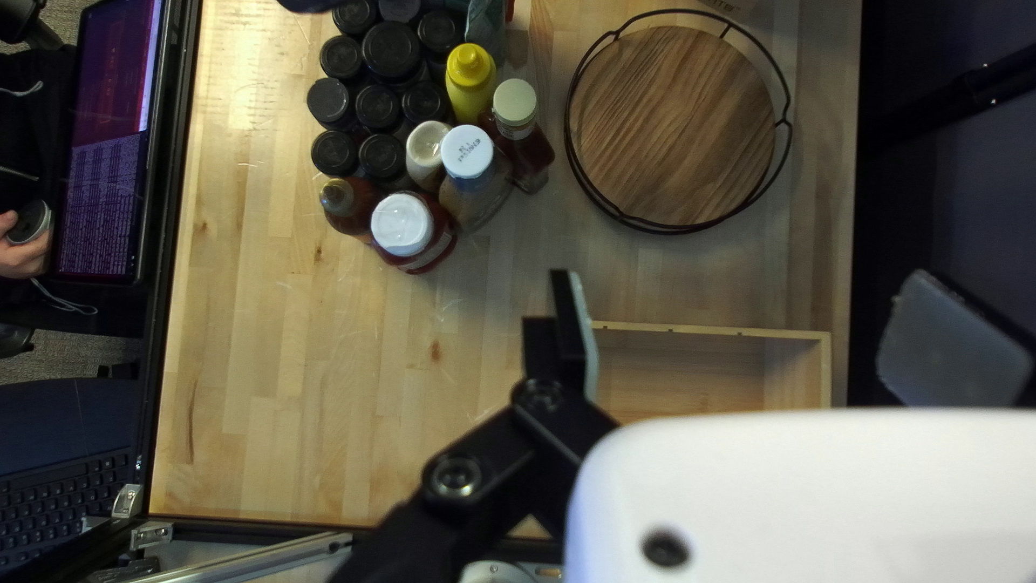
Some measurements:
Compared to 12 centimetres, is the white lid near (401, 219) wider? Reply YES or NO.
NO.
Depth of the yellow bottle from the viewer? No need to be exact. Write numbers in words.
Fifty centimetres.
